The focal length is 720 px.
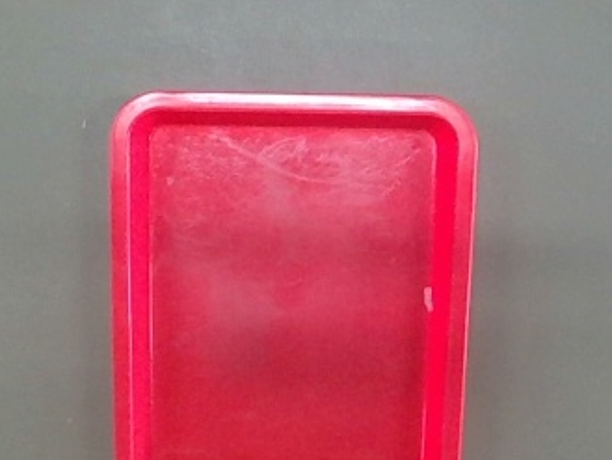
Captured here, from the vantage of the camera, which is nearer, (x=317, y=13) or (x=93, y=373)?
(x=317, y=13)

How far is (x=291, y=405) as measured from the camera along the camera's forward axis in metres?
0.58

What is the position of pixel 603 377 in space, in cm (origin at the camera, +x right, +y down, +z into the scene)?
(23.6, 11.7, 57.4)

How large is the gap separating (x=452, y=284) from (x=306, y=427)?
165 millimetres

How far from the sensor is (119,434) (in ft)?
1.82

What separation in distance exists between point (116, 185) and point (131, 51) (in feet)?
0.34

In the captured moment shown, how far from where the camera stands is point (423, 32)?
538 millimetres

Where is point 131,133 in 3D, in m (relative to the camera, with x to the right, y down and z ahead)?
(-0.126, -0.070, 0.517)

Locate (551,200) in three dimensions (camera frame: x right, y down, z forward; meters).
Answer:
(0.188, -0.023, 0.555)

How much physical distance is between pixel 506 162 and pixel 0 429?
1.497 ft

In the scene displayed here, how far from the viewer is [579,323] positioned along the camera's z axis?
0.57 metres

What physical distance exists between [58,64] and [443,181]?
30.5 centimetres

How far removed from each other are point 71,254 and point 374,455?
290 millimetres

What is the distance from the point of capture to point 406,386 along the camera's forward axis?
0.57 meters

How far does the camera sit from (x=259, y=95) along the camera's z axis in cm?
52.9

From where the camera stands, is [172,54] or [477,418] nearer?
[172,54]

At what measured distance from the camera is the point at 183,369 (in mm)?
573

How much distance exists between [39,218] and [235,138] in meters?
0.17

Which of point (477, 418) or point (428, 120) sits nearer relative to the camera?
point (428, 120)

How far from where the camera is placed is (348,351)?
0.57 metres

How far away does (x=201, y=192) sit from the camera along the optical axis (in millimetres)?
553
